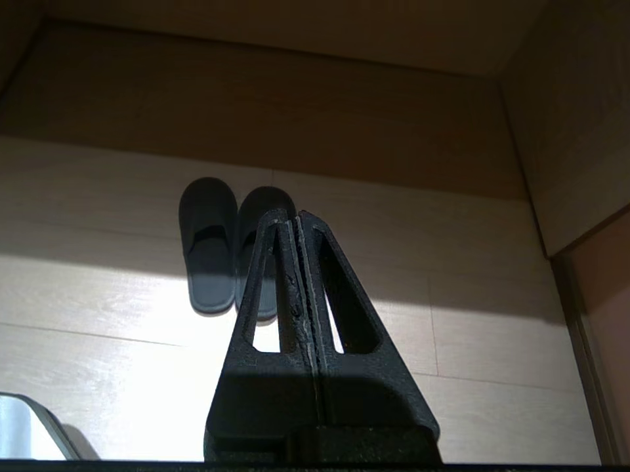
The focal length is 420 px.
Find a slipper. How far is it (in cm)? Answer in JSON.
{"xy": [207, 204], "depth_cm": 77.1}
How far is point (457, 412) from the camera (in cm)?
66.6
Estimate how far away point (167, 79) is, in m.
0.98
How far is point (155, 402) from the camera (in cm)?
64.2
